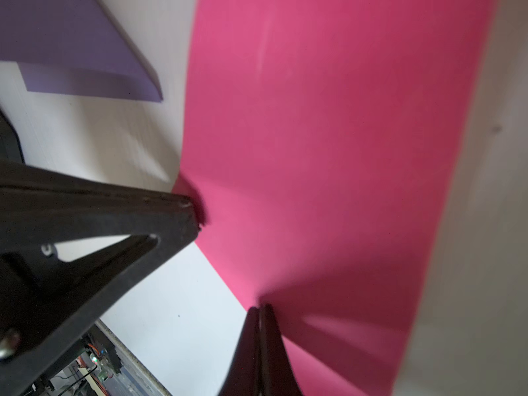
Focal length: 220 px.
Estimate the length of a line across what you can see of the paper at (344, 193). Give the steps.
Physical size ≈ 8.0 cm
Edges: (191, 183), (444, 201)
Size in the image = √((444 - 191)² + (201 - 183)²) = 254 px
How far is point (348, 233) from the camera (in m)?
0.063
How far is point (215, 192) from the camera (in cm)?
8.7
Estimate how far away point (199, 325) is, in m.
0.137
